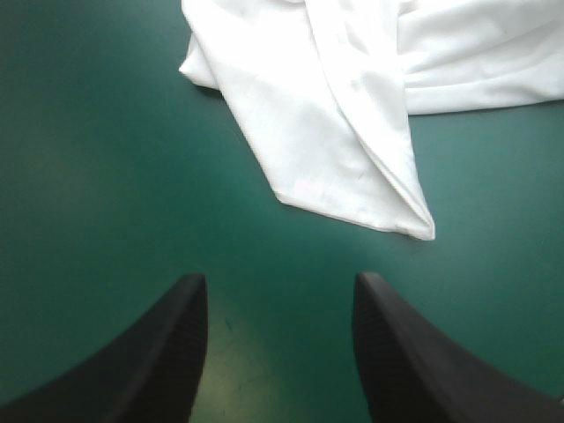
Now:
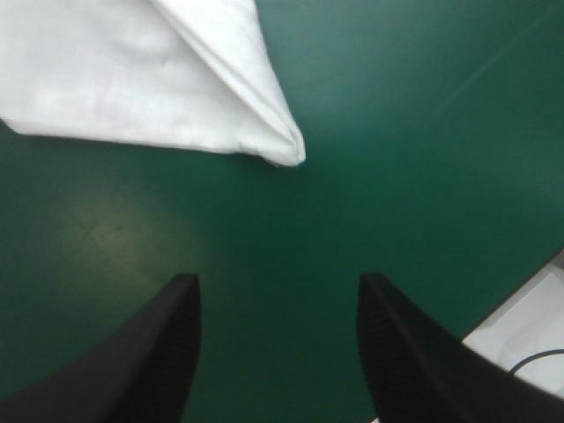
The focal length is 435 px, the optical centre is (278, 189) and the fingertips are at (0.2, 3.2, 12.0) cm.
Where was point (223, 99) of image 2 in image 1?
[388, 201]
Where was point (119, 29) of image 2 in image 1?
[342, 158]
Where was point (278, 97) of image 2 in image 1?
[422, 200]
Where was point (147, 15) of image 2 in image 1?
[357, 152]
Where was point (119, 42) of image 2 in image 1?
[340, 164]
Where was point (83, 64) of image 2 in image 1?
[320, 172]
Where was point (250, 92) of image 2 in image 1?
[408, 194]
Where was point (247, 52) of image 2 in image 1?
[408, 174]
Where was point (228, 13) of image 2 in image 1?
[400, 155]
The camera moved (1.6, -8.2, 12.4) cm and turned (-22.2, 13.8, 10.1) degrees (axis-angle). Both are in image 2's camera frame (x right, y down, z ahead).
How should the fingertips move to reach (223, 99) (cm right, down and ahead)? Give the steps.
Match in image 1: (388, 201)
Lens distortion: small
Without the rotation = (388, 201) rotated by (22.2, -13.8, -10.1) degrees = (269, 16)
Parallax in y = 16 − 99 = -83 px
Pixels from centre = 16 − 189 = -173 px
Depth = (focal length × move down − pixels from centre × move ahead) ÷ parallax = (435 × (-8.2) − (-173) × 12.4) ÷ (-83) = (-3567 − (-2145.2)) ÷ (-83) = -1421.8 ÷ (-83) = 17.1 cm
Right of the camera = (x − centre x) × depth ÷ focal length = (223 − 278) × 17.1 ÷ 435 = -2.2 cm
Down from the camera = (y − centre y) × depth ÷ focal length = (99 − 189) × 17.1 ÷ 435 = -3.5 cm
Offset = (right, down, depth) − fingertips = (-2.2, -3.5, 17.1) − (0.2, 3.2, 12.0) = (-2.4, -6.7, 5.1) cm
Is that point where the fingertips would close? no
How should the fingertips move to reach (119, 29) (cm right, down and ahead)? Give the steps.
Match in image 1: (342, 158)
Lens distortion: small
Without the rotation = (342, 158) rotated by (22.2, -13.8, -10.1) degrees = (214, -28)
Parallax in x = 214 − 119 = 95 px
Pixels from centre = 214 − 278 = -64 px
Depth = (focal length × move right − pixels from centre × move ahead) ÷ parallax = (435 × 1.6 − (-64) × 12.4) ÷ 95 = (696 − (-793.6)) ÷ 95 = 1489.6 ÷ 95 = 15.7 cm
Right of the camera = (x − centre x) × depth ÷ focal length = (119 − 278) × 15.7 ÷ 435 = -5.7 cm
Down from the camera = (y − centre y) × depth ÷ focal length = (29 − 189) × 15.7 ÷ 435 = -5.8 cm
Offset = (right, down, depth) − fingertips = (-5.7, -5.8, 15.7) − (0.2, 3.2, 12.0) = (-5.9, -9.0, 3.7) cm
Is that point where the fingertips would close? no
